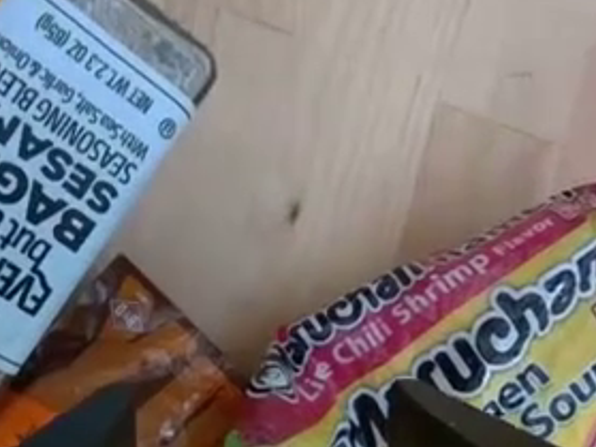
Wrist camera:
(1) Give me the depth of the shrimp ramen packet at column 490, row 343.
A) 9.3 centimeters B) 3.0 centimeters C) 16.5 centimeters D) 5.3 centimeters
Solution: C)
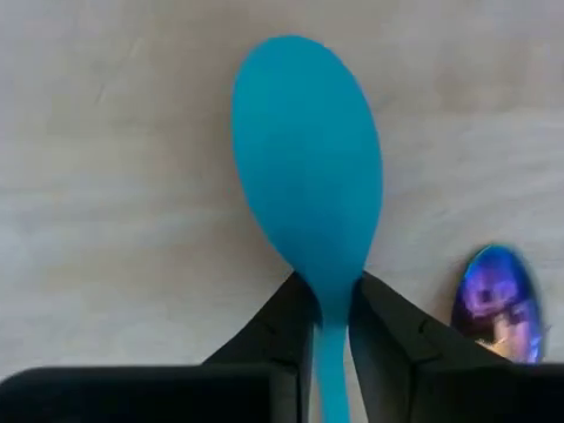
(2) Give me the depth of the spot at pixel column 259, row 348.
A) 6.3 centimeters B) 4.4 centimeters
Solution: A)
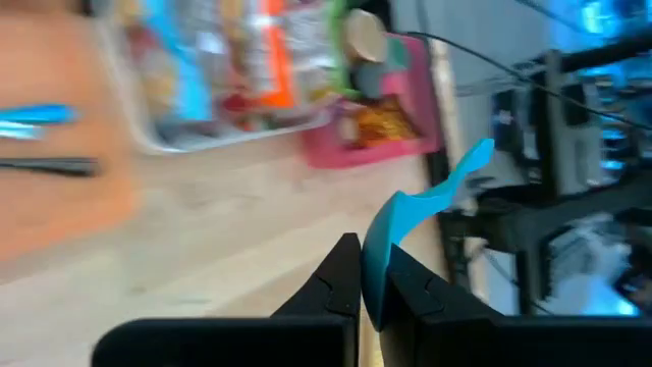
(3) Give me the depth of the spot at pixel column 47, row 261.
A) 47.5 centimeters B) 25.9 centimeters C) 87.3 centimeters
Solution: B)
